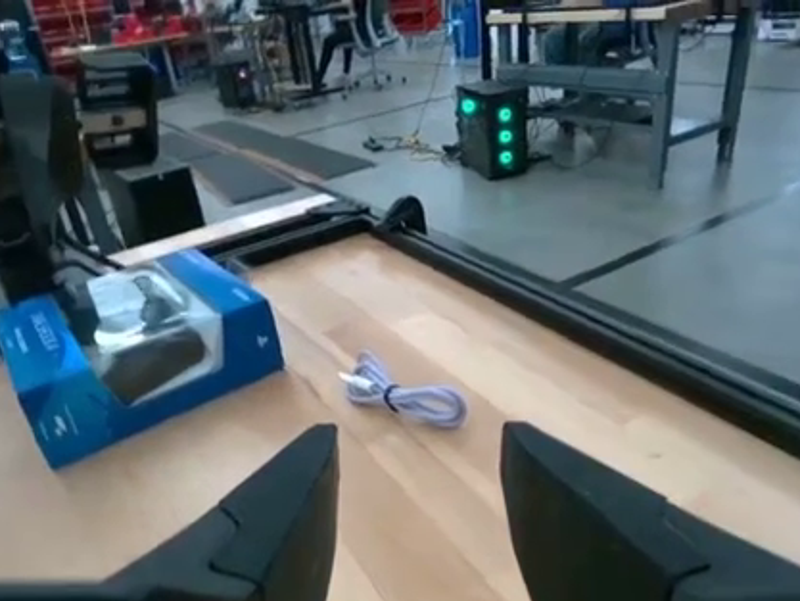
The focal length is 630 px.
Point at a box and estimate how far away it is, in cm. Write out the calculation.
Position in the image: (148, 338)
Edge pixels: (18, 395), (252, 290)
Size in pixels = √((252 − 18)² + (395 − 290)²) = 256 px
Physical size ≈ 17.9 cm
Distance = focal length × physical size ÷ size in pixels = 630 × 17.9 ÷ 256 = 44.1 cm
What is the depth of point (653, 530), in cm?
6.7
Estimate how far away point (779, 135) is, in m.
3.530
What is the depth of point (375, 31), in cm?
568.8
